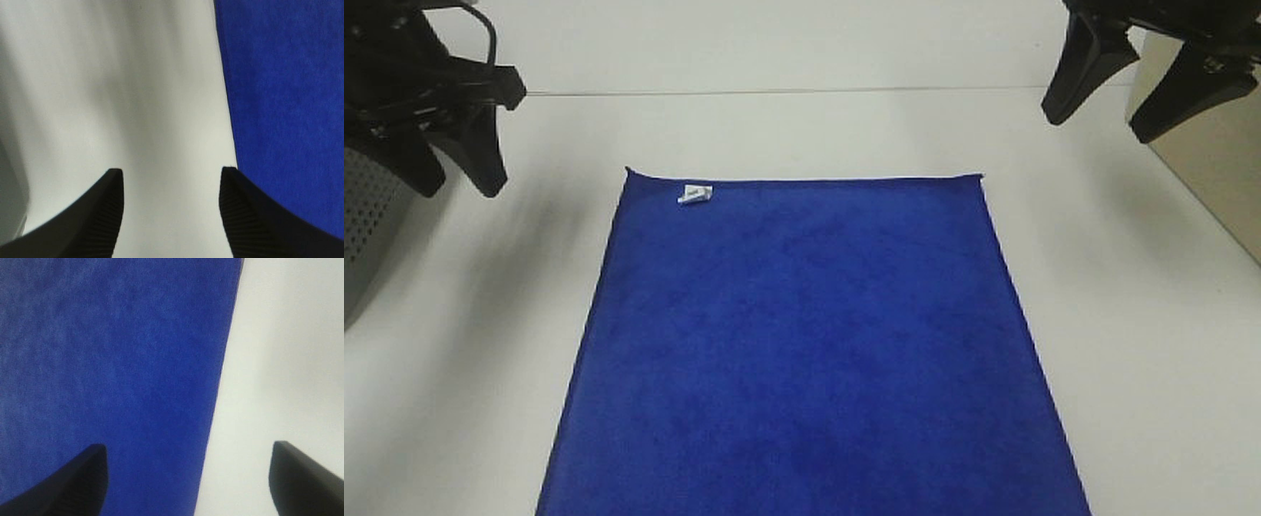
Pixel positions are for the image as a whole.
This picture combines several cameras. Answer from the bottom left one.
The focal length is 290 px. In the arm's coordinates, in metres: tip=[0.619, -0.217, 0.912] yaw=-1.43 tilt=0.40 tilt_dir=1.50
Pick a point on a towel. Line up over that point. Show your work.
Towel: at (111, 369)
Spot straight below the gripper: (251, 376)
Offset right in the image ≈ -0.148 m
Offset up in the image ≈ -0.006 m (measured in the arm's xy plane; from this camera angle, the point appears above the landing spot)
Image right, in the arm's axes = (cos(yaw), sin(yaw)) = (cos(-1.43), sin(-1.43)) = (0.140, -0.990)
Image up, in the arm's axes = (-sin(yaw), cos(yaw)) = (0.990, 0.140)
Move = offset right * image right + offset up * image up = -0.148 * (0.140, -0.990) + (-0.006) * (0.990, 0.140) = (-0.027, 0.146) m
New position = tip + move = (0.619, -0.217) + (-0.027, 0.146) = (0.592, -0.071) m
Distance to move = sqrt((-0.027)^2 + 0.146^2) = 0.148 m
Already lined up (within 0.02 m)? 0.148 >= 0.02, so no
